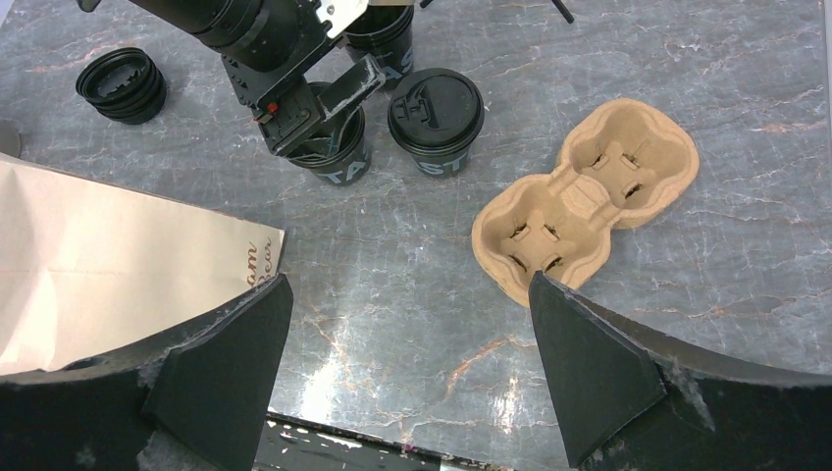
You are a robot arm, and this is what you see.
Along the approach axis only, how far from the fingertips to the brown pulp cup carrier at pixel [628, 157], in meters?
0.245 m
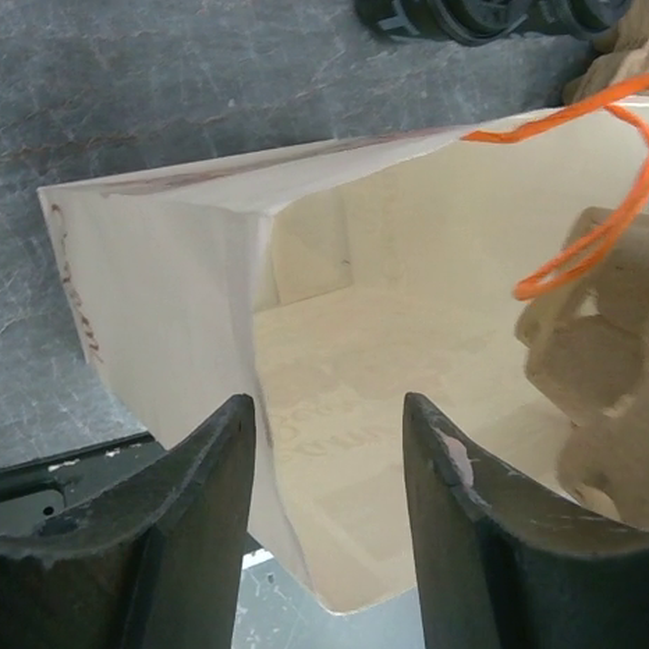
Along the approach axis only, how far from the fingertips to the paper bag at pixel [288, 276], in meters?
0.227 m
